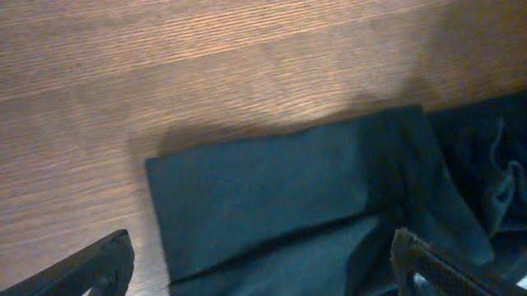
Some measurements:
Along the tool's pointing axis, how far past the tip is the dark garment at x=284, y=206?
86 mm
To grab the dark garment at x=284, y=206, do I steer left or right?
Right
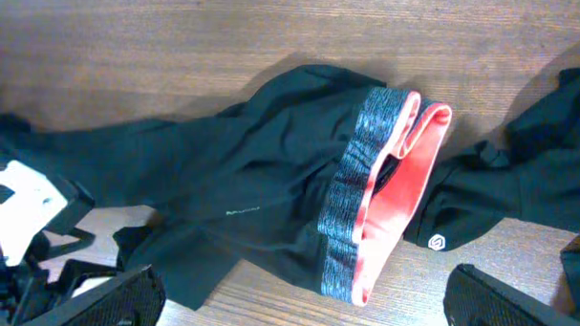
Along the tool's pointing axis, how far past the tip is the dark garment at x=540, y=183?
186 mm
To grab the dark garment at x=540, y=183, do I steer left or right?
Right
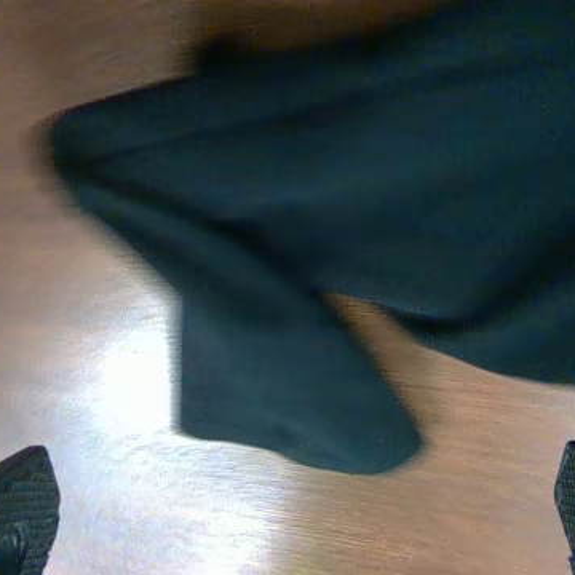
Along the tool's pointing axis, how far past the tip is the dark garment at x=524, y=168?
97 mm
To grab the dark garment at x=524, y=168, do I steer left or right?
Right
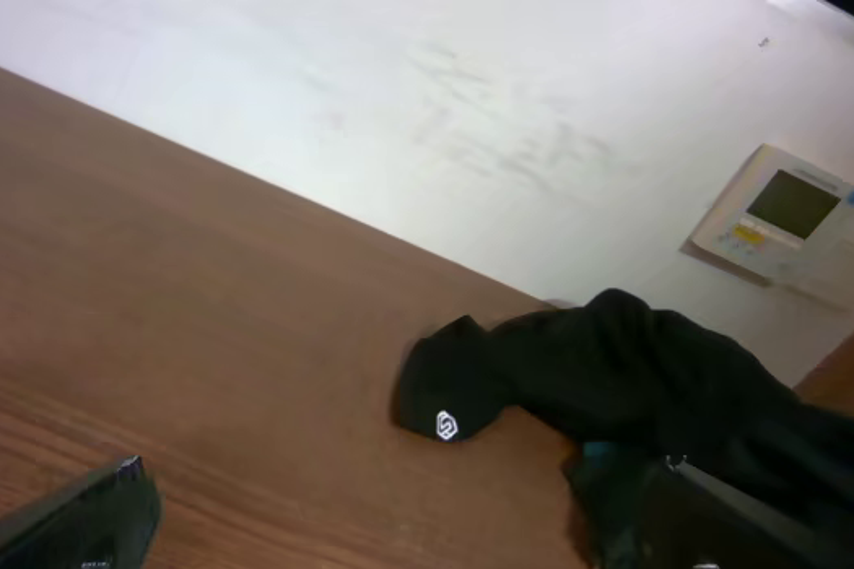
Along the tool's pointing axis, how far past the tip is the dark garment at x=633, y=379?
293 mm
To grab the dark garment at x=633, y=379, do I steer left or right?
Right
